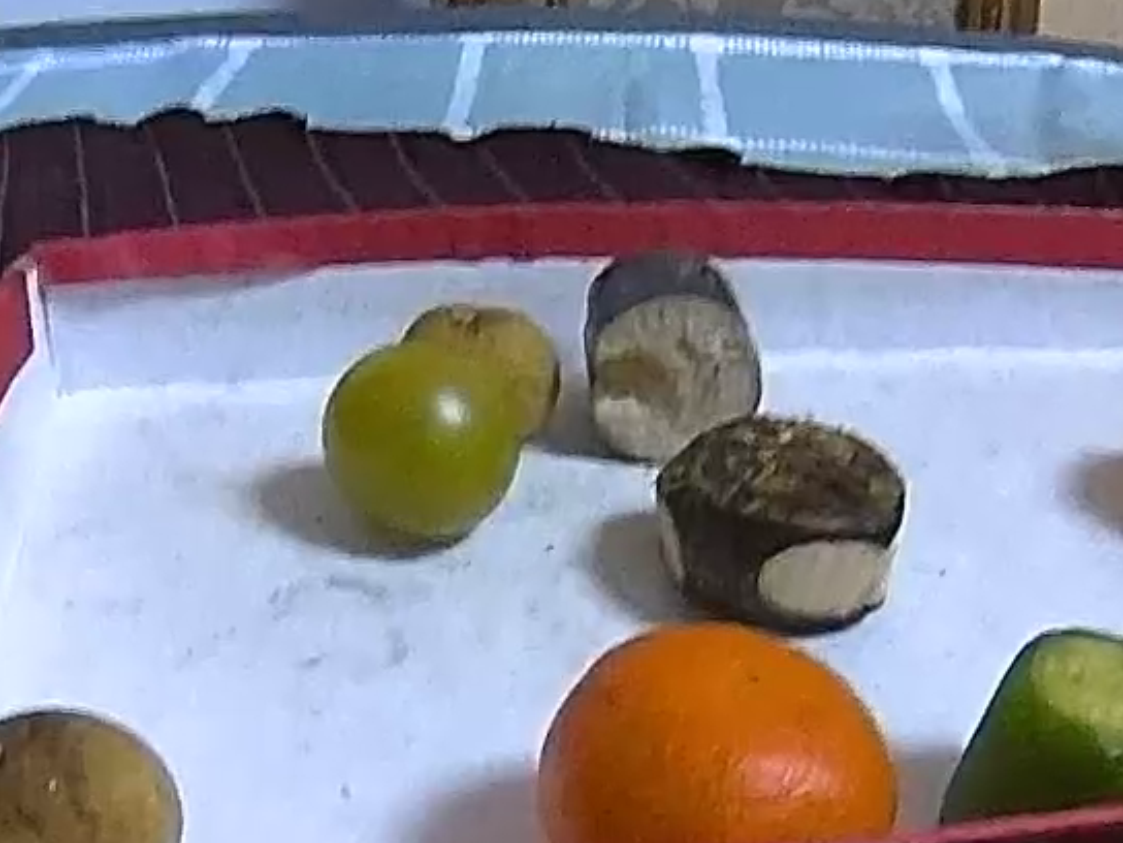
Question: In the real world, how wide is the green fruit @ 420,430? Answer in centimeters.
Answer: 3.3

Question: checking depth order, the big orange @ 704,738 or the green fruit @ 420,430 nearer the camera?
Answer: big orange

